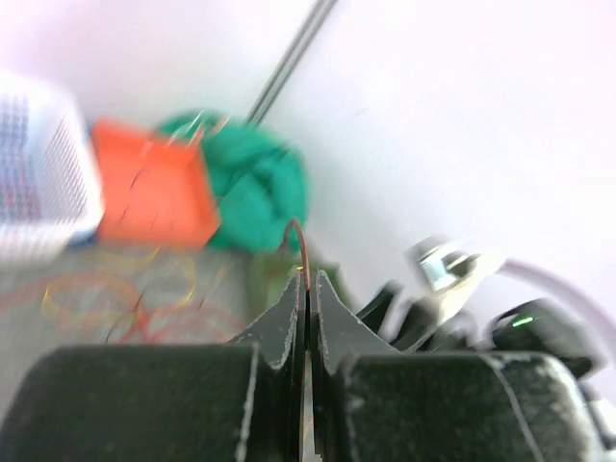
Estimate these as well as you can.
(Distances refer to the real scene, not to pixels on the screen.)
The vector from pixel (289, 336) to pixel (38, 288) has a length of 52.8 centimetres.
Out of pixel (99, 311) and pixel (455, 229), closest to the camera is pixel (99, 311).
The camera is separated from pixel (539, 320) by 30.2 centimetres.
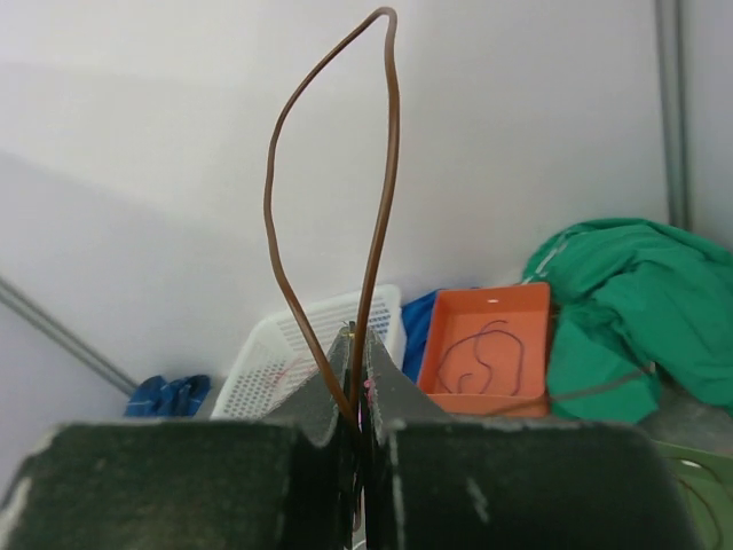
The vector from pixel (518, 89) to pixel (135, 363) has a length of 96.9 centimetres.
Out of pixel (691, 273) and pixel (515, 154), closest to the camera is pixel (691, 273).
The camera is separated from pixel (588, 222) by 74.2 centimetres.
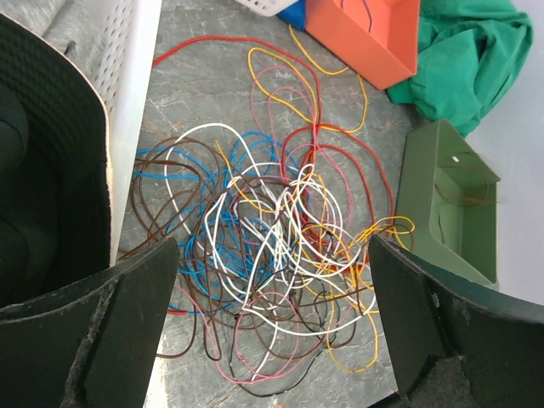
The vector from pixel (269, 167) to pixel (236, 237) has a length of 8.9 centimetres.
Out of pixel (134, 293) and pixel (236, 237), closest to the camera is pixel (134, 293).
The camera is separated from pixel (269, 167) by 36.6 centimetres.
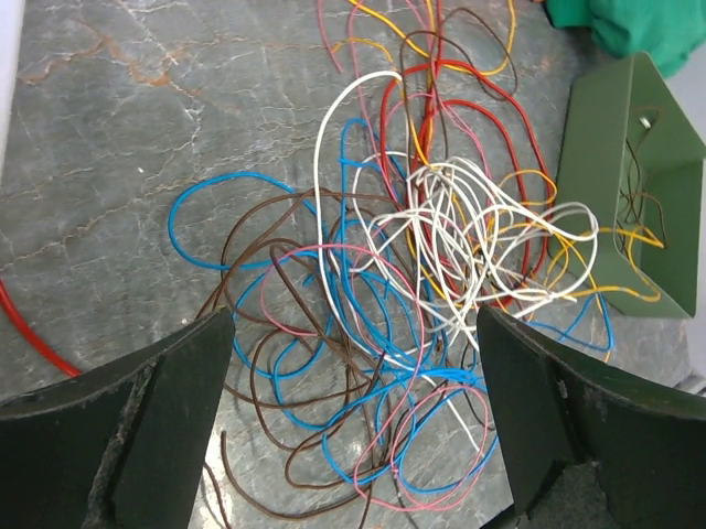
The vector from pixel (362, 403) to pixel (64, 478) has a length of 19.9 centimetres.
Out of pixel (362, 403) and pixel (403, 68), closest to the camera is pixel (362, 403).
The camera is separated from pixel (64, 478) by 6.4 centimetres.
